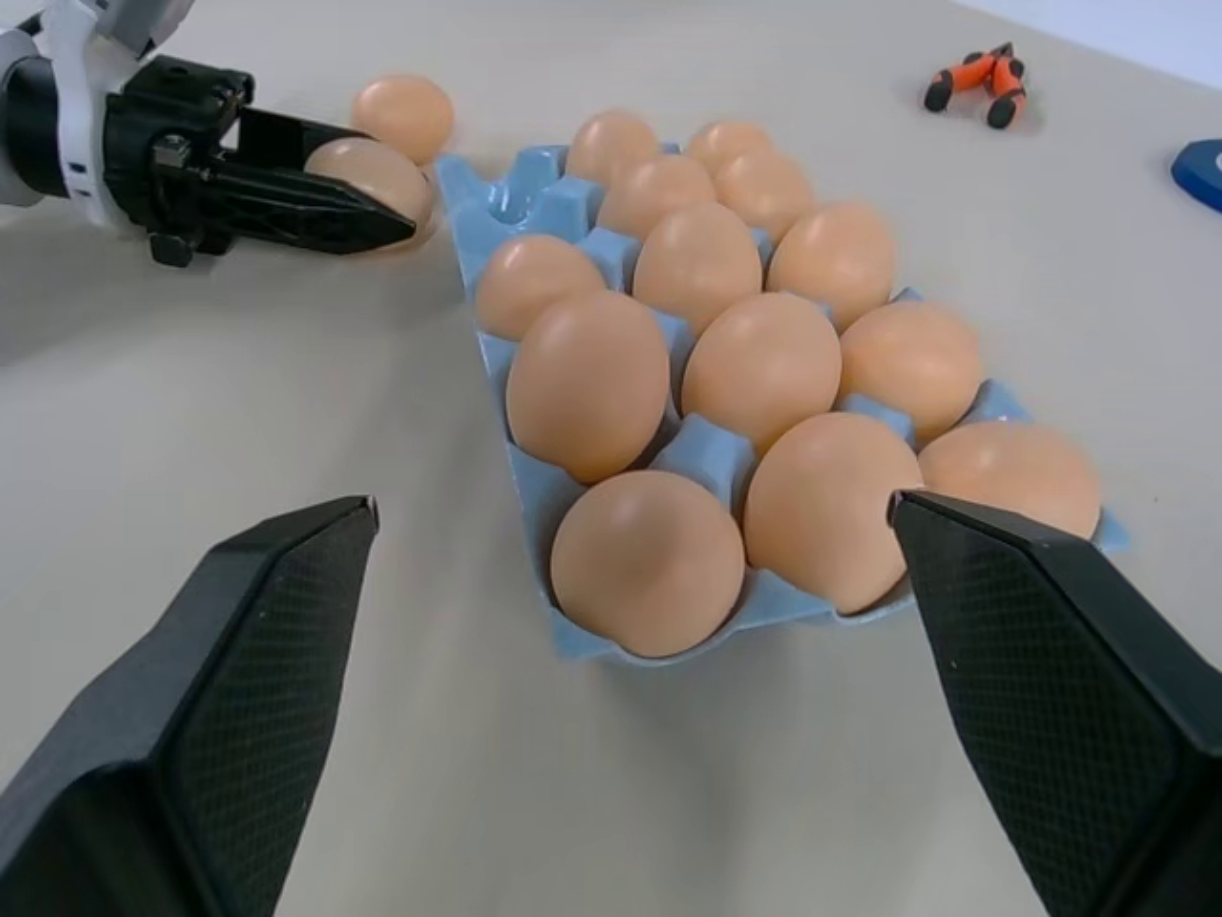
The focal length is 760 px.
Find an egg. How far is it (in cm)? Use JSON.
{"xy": [646, 553], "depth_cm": 15.3}
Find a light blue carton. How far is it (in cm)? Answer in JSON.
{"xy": [537, 199], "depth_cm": 27.7}
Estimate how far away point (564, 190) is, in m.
0.274
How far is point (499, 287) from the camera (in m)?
0.215
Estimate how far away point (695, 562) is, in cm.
15.3
